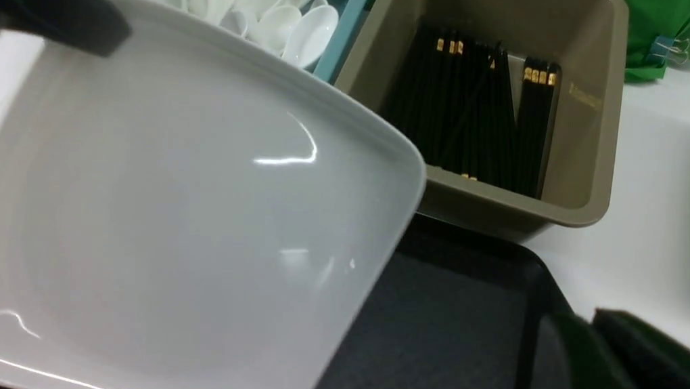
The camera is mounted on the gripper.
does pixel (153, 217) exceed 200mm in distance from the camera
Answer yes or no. Yes
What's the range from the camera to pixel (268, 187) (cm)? 32.7cm
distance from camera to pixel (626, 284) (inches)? 20.6in
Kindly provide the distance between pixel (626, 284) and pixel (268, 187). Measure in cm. 35.4cm
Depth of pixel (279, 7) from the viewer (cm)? 60.3cm
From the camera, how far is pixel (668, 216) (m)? 0.572m
